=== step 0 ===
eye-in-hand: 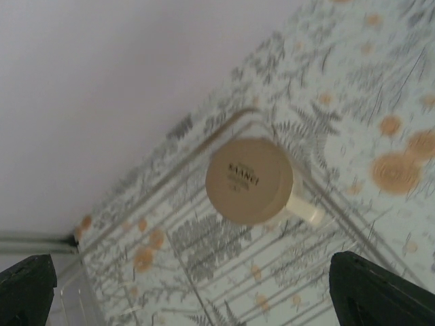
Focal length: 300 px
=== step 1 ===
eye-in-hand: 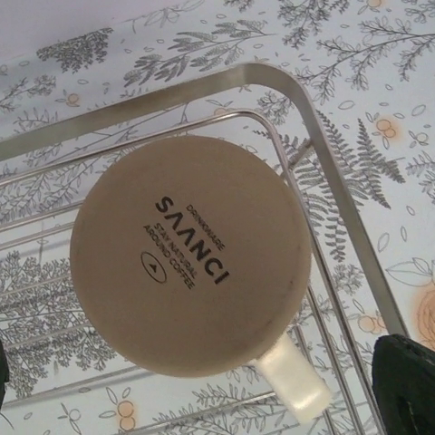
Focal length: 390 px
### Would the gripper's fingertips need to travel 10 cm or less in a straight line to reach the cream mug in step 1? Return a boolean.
True

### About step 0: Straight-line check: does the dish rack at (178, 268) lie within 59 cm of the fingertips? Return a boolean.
True

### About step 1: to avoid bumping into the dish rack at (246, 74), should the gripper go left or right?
left

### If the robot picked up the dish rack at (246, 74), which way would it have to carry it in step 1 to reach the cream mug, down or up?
down

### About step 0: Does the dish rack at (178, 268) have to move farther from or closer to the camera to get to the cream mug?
closer

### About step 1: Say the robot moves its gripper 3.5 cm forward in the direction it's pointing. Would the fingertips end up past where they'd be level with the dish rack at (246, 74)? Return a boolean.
False

